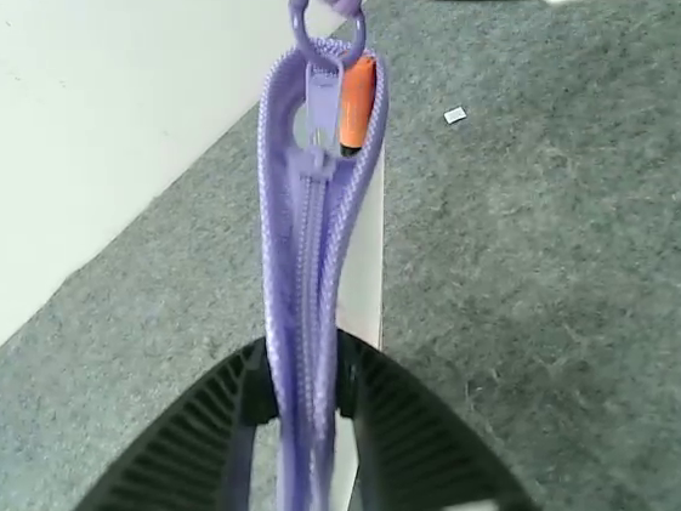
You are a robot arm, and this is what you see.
How far does the surface at (397, 324) sit from the surface at (319, 79) in centimetres?
19.2cm
Point to a zip slider, then give the depth in centimetres. Write 'N/A' for anything that's not in the picture.
(319, 107), 13.3cm
